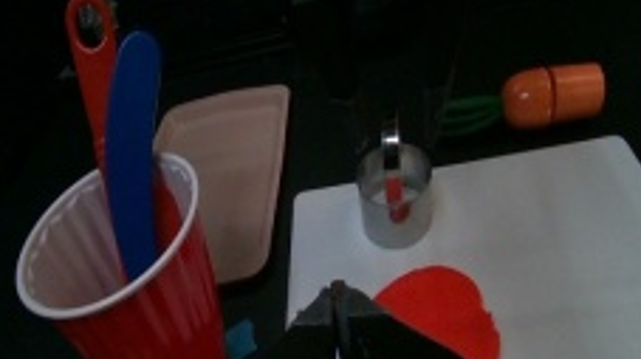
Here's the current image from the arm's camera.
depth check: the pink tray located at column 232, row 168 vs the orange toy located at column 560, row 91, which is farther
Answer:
The pink tray.
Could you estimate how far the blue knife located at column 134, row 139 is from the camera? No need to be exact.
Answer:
26 centimetres.
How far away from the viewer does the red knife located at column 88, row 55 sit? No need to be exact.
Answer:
26 centimetres.
